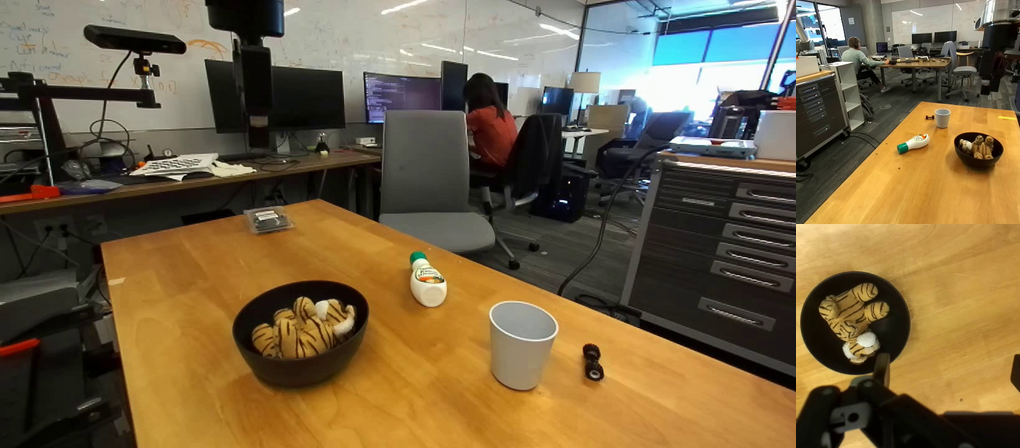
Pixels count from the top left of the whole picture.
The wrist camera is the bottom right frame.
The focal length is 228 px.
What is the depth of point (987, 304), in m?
0.460
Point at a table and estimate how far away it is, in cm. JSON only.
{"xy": [971, 302], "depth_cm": 45.4}
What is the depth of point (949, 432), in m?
0.075
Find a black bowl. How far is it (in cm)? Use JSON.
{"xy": [897, 330], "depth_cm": 41.1}
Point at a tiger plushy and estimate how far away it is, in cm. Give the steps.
Position in the image: (849, 314)
Opposite edges: (843, 292), (878, 348)
Size in pixels = sqrt((878 - 843)^2 + (348 - 292)^2) = 66 px
Physical size ≈ 11.1 cm
Distance from the camera = focal length * physical size / size in pixels = 228 * 11.1 / 66 = 38.3 cm
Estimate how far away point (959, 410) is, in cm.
52.8
